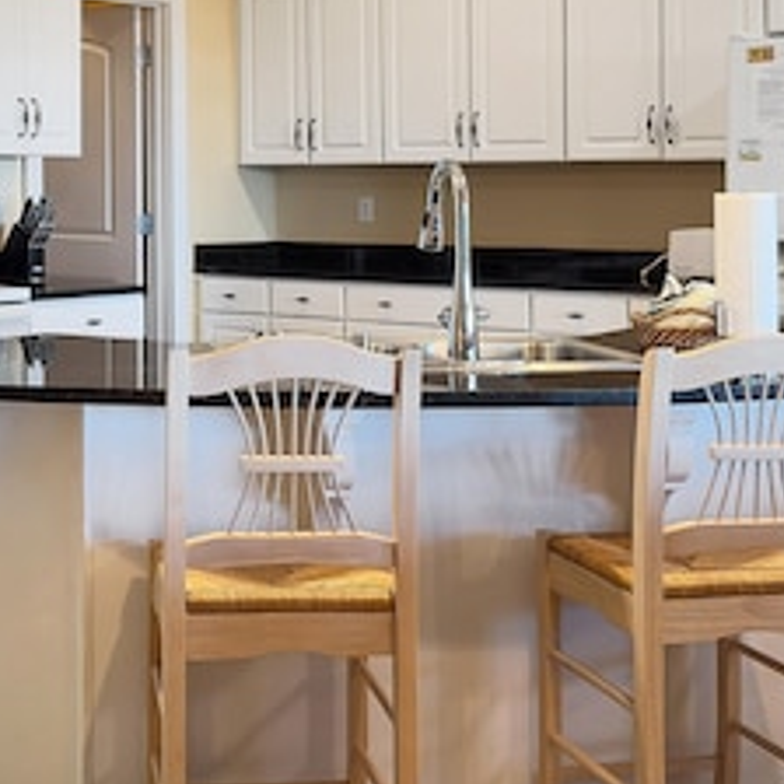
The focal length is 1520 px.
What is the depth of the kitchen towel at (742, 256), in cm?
314.5
